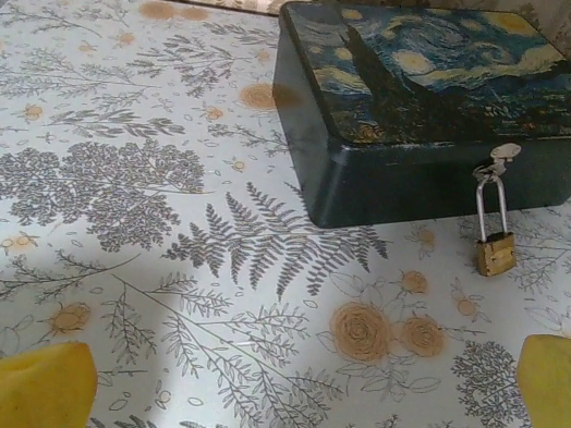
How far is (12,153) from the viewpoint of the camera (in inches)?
12.71

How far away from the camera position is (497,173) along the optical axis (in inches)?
11.55

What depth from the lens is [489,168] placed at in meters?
0.29

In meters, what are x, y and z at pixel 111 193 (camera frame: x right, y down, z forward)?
(-0.126, -0.015, 0.312)

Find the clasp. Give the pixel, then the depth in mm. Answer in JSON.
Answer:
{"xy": [501, 153], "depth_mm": 277}

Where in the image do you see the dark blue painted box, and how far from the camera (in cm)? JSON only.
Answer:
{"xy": [435, 84], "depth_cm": 30.3}

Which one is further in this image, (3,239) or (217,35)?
(217,35)

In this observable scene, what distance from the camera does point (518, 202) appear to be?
344 millimetres

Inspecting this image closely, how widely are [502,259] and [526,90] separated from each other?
0.13 metres

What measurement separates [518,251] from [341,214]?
14.8cm

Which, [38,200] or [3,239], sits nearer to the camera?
[3,239]

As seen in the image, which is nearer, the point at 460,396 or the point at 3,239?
the point at 460,396

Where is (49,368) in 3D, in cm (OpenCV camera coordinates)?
(-4.5, 2.9, 8.2)

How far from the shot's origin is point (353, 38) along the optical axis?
32.6 cm

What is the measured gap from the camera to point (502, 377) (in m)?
0.26

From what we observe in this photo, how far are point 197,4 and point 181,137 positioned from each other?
0.23 m

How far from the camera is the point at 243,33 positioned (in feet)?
1.54

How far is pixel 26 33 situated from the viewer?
41.8 cm

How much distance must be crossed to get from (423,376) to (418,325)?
0.03 m
